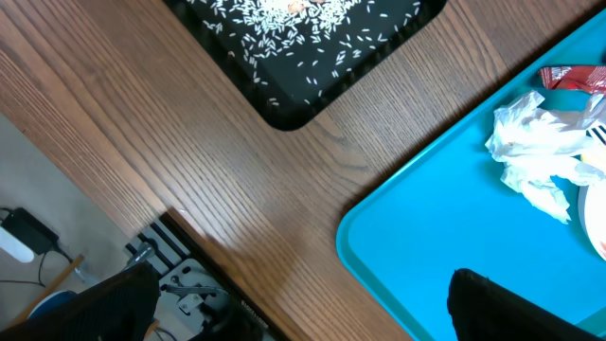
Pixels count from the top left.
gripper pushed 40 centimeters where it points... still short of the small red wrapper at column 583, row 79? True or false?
false

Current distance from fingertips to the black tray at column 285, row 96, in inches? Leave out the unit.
9.2

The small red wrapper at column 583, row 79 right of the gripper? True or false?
true

